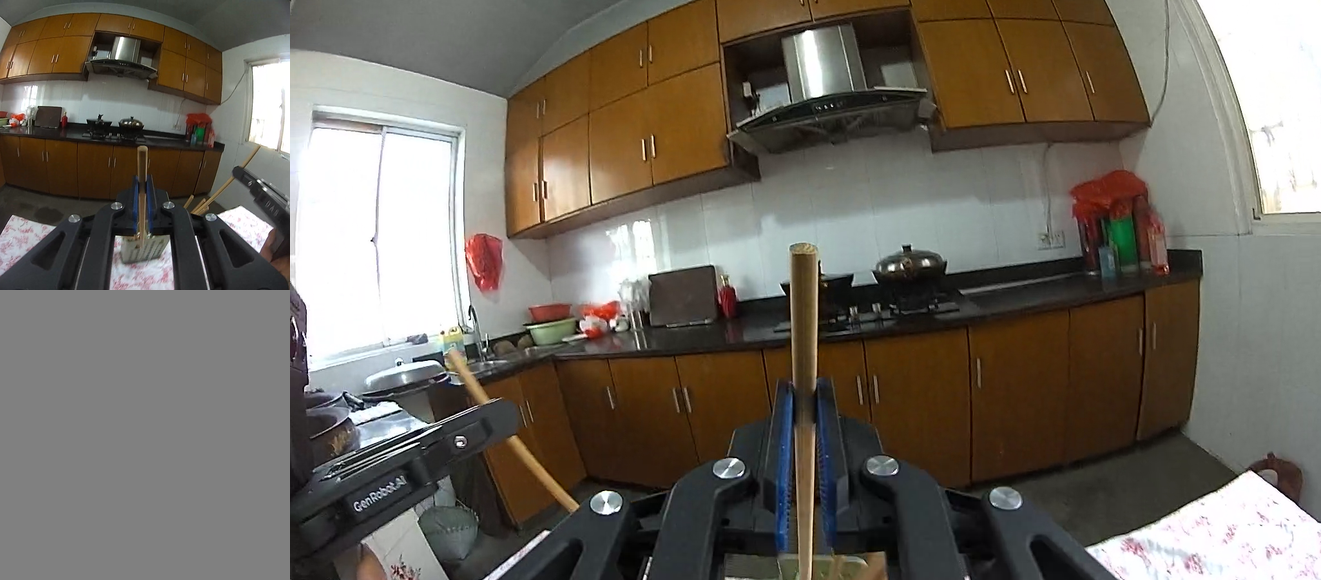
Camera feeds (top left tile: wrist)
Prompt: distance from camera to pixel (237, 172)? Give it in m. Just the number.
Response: 0.160

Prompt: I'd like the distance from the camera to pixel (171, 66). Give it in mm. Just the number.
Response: 1511

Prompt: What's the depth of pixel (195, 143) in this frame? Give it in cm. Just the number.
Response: 188.8

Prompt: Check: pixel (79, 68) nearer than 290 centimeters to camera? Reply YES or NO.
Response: YES

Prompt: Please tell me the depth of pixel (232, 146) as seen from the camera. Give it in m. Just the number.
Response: 1.609

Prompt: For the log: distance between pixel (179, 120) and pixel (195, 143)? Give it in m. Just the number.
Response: 0.456

